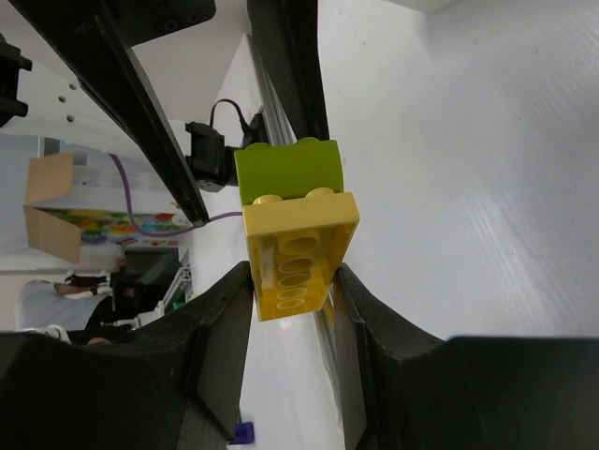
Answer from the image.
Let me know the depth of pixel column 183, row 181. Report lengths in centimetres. 12 centimetres
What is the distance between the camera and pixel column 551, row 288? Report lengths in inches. 9 inches
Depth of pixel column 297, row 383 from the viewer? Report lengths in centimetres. 48 centimetres
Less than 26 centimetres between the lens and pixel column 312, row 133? yes
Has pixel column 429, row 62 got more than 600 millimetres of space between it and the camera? no
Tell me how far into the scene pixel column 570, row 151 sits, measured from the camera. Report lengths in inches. 9 inches
